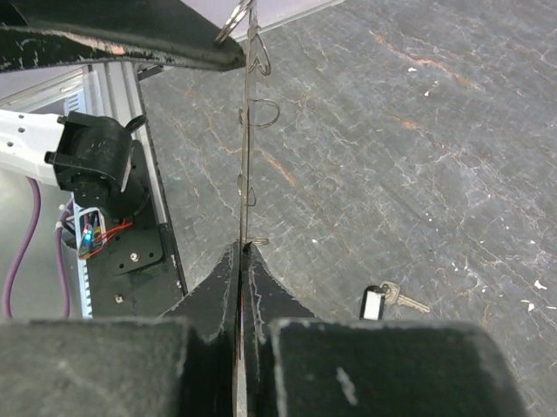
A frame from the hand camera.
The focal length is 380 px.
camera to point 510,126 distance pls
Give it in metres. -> approx. 0.481 metres
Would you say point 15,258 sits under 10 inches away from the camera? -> no
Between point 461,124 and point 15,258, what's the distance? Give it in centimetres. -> approx. 61.1 centimetres
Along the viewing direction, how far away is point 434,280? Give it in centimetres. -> approx. 41.0 centimetres
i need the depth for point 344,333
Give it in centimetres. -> approx. 3.4 centimetres
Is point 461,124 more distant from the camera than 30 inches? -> no
